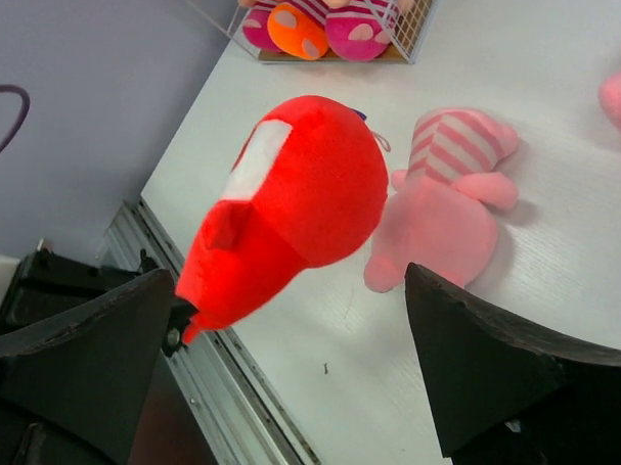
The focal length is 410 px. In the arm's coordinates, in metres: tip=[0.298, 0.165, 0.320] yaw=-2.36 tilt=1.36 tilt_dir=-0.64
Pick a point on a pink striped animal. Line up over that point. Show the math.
Pink striped animal: pixel (437, 225)
Going straight down, the gripper lands at: (485, 353)
Error right in the image ≈ -0.003 m
Error up in the image ≈ 0.102 m
Image right, in the arm's axes = (cos(yaw), sin(yaw)) = (cos(-2.36), sin(-2.36)) = (-0.710, -0.704)
Image up, in the arm's axes = (-sin(yaw), cos(yaw)) = (0.704, -0.710)
Move = error right · image right + error up · image up = -0.003 · (-0.710, -0.704) + 0.102 · (0.704, -0.710) = (0.074, -0.070) m
New position = tip + move = (0.298, 0.165) + (0.074, -0.070) = (0.372, 0.095) m
Length of the move = √(0.074² + (-0.070)²) = 0.102 m
Lined up before the move (within 0.02 m)? 0.102 ≥ 0.02, so no
